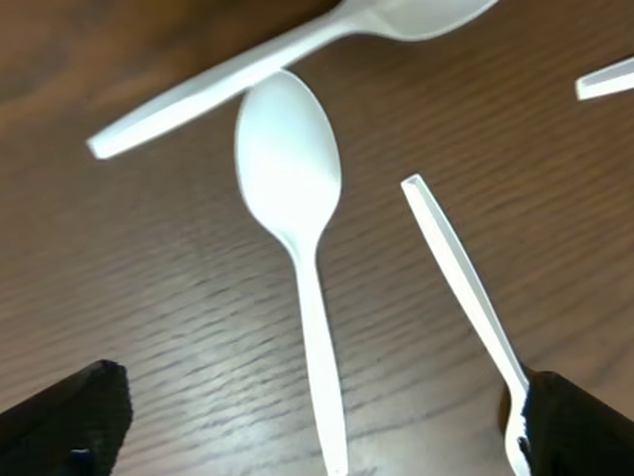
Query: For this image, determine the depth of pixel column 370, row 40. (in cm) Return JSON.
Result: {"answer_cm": 17.6}
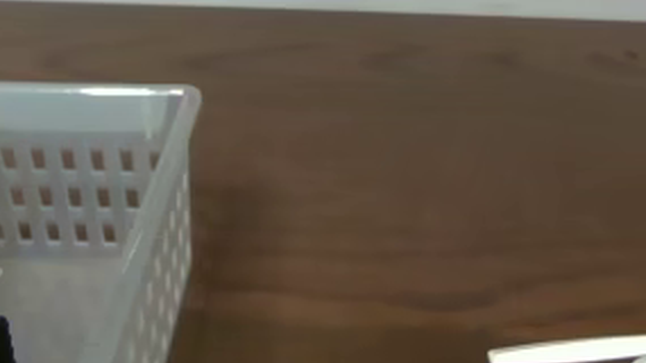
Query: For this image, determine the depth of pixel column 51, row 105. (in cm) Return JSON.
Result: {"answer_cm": 32.0}
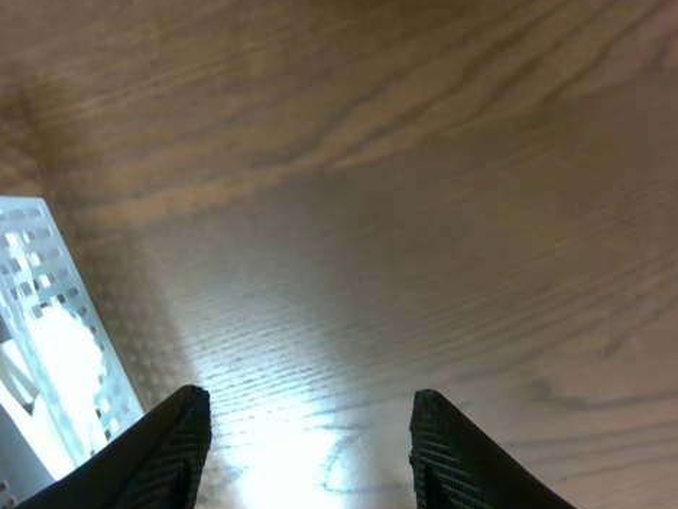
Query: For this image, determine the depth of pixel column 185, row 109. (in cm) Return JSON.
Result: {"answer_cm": 28.8}
